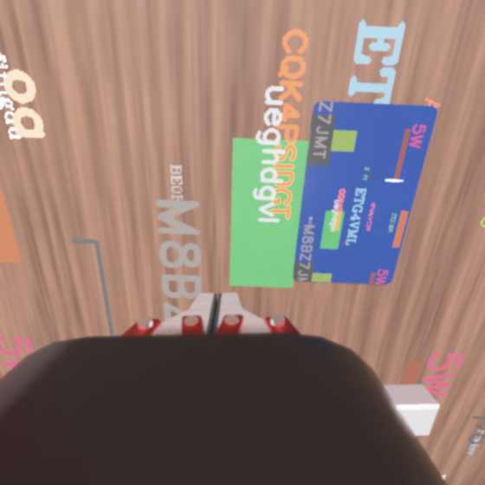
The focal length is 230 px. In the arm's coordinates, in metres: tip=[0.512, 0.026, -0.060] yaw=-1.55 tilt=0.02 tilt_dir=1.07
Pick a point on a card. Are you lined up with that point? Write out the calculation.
Card: at (359, 189)
Spot straight below the gripper: (224, 273)
Gap right in the picture ≈ 0.066 m
Gap up in the picture ≈ 0.045 m
Picture right, in the arm's axes = (cos(yaw), sin(yaw)) = (cos(-1.55), sin(-1.55)) = (0.021, -1.000)
Picture up, in the arm's axes = (-sin(yaw), cos(yaw)) = (1.000, 0.021)
Move = gap right · picture right + gap up · picture up = 0.066 · (0.021, -1.000) + 0.045 · (1.000, 0.021) = (0.046, -0.065) m
Target = tip + move = (0.512, 0.026) + (0.046, -0.065) = (0.558, -0.039) m
Length of the move = √(0.046² + (-0.065)²) = 0.080 m
Lined up (within 0.02 m)? 0.080 ≥ 0.02, so no
